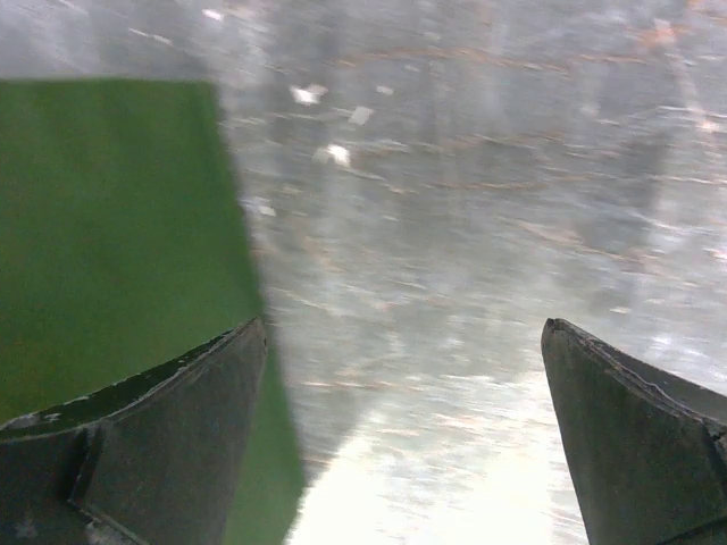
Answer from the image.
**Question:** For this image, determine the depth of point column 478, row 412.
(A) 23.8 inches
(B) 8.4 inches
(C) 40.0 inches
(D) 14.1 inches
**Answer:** B

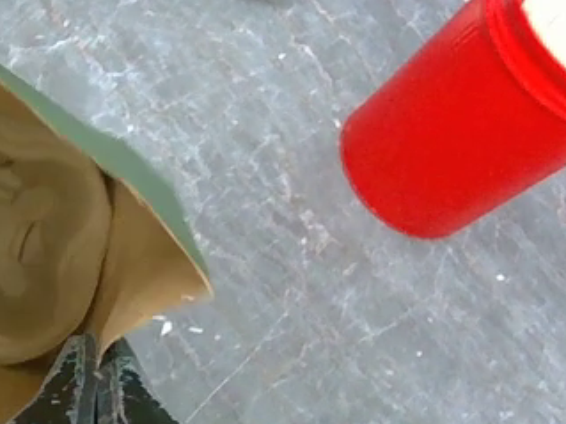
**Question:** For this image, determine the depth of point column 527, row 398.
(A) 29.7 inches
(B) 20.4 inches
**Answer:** B

